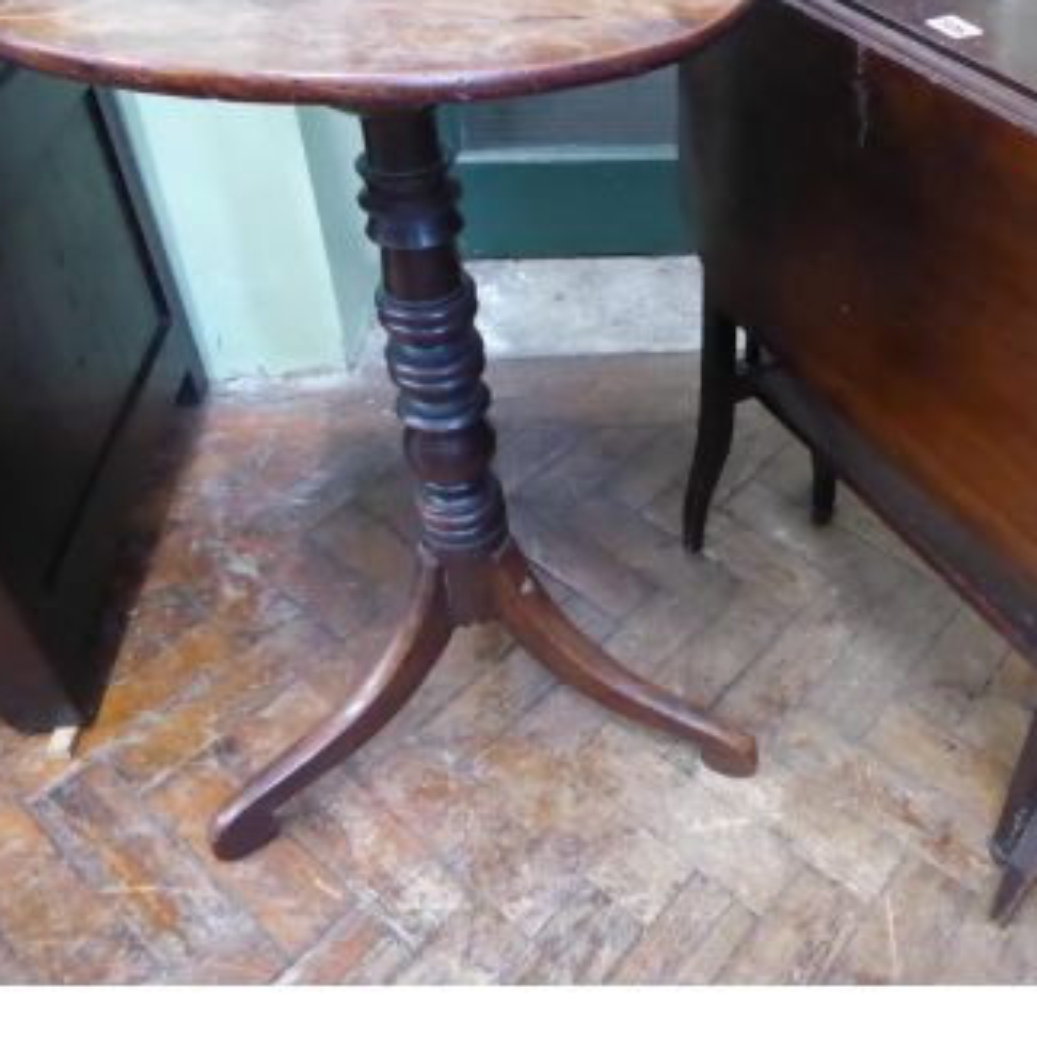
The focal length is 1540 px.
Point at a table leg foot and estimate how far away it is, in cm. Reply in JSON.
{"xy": [340, 724], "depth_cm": 122.4}
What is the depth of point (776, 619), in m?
1.425
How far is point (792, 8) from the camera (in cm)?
106.1
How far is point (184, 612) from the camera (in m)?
1.415
